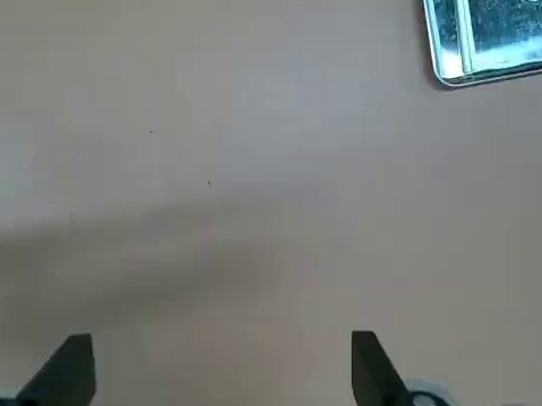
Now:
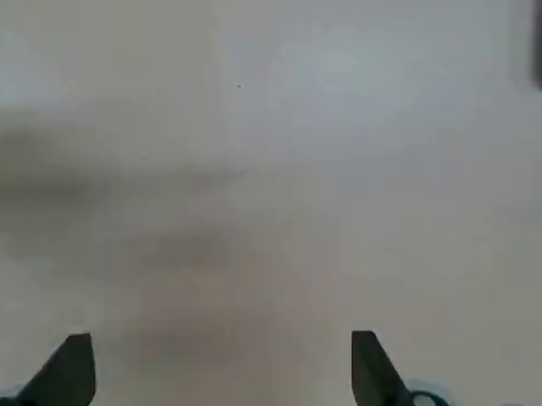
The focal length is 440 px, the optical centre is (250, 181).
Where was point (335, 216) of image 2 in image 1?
[265, 242]
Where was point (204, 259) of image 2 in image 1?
[146, 304]
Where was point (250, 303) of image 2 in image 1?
[198, 341]
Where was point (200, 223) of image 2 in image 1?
[137, 270]
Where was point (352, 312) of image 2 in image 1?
[299, 334]
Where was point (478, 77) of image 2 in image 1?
[375, 87]
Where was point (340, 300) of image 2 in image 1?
[284, 324]
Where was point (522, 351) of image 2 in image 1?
[474, 346]
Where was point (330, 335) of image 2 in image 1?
[282, 360]
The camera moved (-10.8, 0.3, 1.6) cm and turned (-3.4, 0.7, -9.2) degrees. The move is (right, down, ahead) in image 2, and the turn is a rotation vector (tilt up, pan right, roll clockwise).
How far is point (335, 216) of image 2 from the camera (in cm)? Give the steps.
Same point in image 1: (265, 242)
Lens distortion: small
Corrected for the turn = (265, 242) rotated by (3.4, -0.7, 9.2) degrees = (252, 217)
Shift in x = 252 - 335 = -83 px
Pixels from centre = 252 - 250 = 2 px
Depth = (focal length * move right - pixels from centre * move ahead) / shift = (440 * (-10.8) - 2 * 1.6) / (-83) = (-4752 - 3.2) / (-83) = -4755.2 / (-83) = 57.3 cm
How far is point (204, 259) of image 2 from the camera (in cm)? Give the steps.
Same point in image 1: (146, 304)
Lens distortion: small
Corrected for the turn = (146, 304) rotated by (3.4, -0.7, 9.2) degrees = (126, 258)
Shift in x = 126 - 204 = -78 px
Pixels from centre = 126 - 250 = -124 px
Depth = (focal length * move right - pixels from centre * move ahead) / shift = (440 * (-10.8) - (-124) * 1.6) / (-78) = (-4752 - (-198.4)) / (-78) = -4553.6 / (-78) = 58.4 cm
